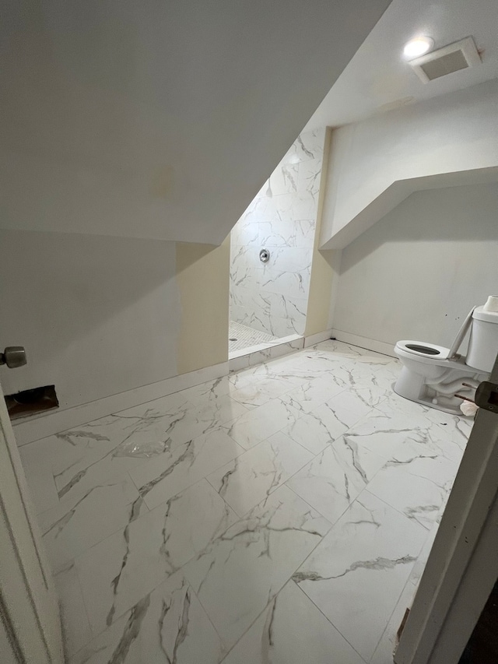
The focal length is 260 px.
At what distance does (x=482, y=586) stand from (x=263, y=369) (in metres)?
2.04

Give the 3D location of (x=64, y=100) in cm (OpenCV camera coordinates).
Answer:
(-56, -70, 78)

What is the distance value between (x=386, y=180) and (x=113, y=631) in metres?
3.06

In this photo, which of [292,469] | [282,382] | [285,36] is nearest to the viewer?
[285,36]

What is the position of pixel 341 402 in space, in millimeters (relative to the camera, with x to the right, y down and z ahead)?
(731, 557, 2023)

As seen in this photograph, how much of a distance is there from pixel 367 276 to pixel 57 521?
3.22m

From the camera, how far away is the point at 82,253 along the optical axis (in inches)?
57.0

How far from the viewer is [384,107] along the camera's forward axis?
6.59ft

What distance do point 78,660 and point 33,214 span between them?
1.61 m

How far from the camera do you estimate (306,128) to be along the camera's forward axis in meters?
2.51

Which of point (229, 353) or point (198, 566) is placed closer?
point (198, 566)

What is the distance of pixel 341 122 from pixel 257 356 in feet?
7.47

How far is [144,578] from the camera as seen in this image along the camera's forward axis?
35.9 inches

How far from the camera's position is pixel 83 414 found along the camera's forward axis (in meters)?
1.65

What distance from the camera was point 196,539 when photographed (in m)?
1.04

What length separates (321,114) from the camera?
218 centimetres

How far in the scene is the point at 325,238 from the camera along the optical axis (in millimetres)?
2730

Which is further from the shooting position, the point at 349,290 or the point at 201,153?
the point at 349,290

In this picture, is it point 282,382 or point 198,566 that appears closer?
point 198,566

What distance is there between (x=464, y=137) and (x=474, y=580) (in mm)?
2472

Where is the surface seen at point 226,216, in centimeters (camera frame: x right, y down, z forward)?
(-14, -73, 163)

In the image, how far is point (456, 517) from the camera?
0.54m

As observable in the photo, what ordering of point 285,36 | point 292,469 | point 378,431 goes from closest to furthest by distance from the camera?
point 285,36
point 292,469
point 378,431
